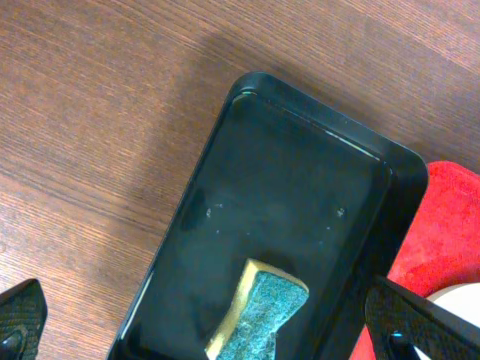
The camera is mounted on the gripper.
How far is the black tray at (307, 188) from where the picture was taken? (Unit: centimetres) roughly 29.8 cm
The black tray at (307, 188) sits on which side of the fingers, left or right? right
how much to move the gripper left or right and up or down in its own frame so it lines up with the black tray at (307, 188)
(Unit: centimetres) 9.3 cm right, then 6.6 cm down
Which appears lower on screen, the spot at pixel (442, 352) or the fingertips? the spot at pixel (442, 352)
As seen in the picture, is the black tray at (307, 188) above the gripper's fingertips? yes
